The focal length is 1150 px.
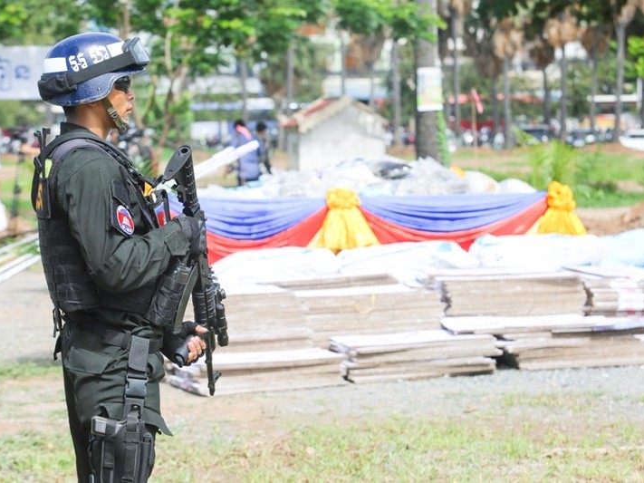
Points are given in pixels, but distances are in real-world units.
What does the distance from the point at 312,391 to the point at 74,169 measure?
4353 millimetres

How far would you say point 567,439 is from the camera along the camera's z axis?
6.06 meters

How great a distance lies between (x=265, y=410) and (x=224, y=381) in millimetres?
550

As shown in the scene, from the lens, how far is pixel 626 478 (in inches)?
209

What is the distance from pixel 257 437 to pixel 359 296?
197 centimetres

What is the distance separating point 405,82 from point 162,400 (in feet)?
238

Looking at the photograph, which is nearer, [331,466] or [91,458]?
[91,458]

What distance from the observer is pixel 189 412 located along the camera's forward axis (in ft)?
22.8

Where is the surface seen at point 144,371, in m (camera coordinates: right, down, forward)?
(-0.54, 0.39, 3.48)

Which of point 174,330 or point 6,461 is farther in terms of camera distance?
point 6,461

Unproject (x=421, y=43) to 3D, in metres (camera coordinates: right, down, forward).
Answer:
(1.69, -3.35, 19.52)

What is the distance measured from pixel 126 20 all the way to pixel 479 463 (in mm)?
13831

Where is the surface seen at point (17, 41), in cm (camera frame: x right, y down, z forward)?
(-1011, -665, 3833)

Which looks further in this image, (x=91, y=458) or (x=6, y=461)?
(x=6, y=461)

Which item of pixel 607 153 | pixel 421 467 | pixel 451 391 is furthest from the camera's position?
pixel 607 153

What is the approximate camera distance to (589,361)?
7.97m

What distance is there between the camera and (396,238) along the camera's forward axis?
34.3 ft

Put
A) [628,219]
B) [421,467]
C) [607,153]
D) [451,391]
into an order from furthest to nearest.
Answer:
[607,153] → [628,219] → [451,391] → [421,467]

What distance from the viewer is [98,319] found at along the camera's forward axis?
351 centimetres

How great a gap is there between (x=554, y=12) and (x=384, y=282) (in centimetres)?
1199

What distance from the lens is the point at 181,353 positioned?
3.67 m

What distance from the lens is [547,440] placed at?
605cm

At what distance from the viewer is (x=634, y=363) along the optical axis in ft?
26.4
